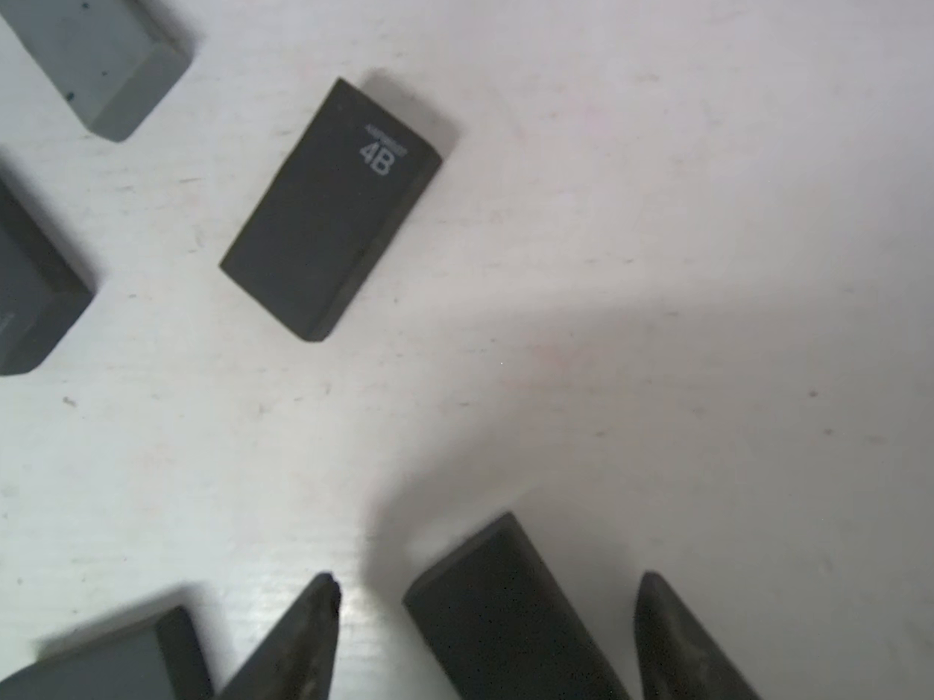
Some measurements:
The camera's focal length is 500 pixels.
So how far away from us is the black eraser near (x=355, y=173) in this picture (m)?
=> 0.099 metres
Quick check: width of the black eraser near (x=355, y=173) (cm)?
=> 2.6 centimetres
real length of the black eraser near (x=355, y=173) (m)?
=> 0.044 metres
